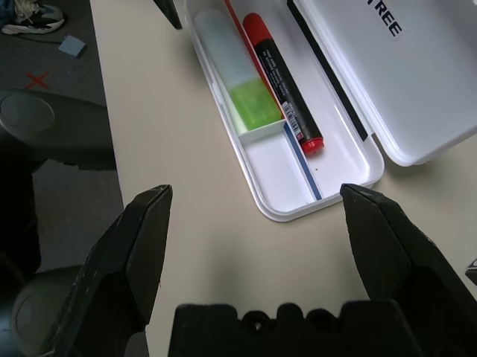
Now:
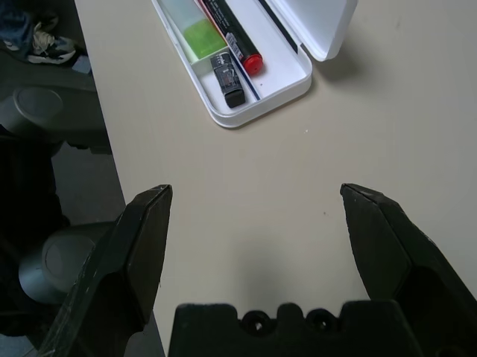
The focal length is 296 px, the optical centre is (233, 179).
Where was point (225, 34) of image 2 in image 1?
[282, 102]
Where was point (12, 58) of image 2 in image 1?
out of view
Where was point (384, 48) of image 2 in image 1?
[458, 150]
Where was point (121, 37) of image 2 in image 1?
[149, 75]
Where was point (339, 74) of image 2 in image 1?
[407, 173]
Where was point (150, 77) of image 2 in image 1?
[182, 136]
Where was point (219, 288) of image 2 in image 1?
out of view
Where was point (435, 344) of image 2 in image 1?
on the gripper
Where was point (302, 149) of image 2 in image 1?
hidden
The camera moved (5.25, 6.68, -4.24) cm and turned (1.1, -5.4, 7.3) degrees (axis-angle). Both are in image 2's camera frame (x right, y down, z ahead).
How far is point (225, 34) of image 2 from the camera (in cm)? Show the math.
Same point in image 1: (282, 102)
Lens distortion: small
Without the rotation = (282, 102) rotated by (-1.1, 5.4, -7.3) degrees = (301, 99)
Parallax in x = 301 − 225 = 76 px
Pixels from centre = 301 − 233 = 68 px
Depth = (focal length × move right − pixels from centre × move ahead) ÷ parallax = (296 × 5.25 − 68 × (-4.24)) ÷ 76 = (1554 − (-288.32)) ÷ 76 = 1842.32 ÷ 76 = 24.2 cm
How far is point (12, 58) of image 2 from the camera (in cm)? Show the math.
Same point in image 1: out of view, so can't triangulate
Estimated depth ≈ 135.0 cm
